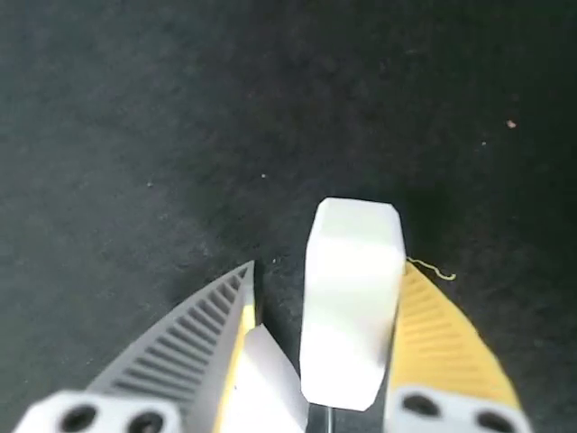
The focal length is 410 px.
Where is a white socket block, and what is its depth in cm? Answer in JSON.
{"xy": [355, 248], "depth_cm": 11.2}
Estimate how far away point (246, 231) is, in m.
0.153
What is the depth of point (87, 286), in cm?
17.6
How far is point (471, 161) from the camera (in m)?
0.129
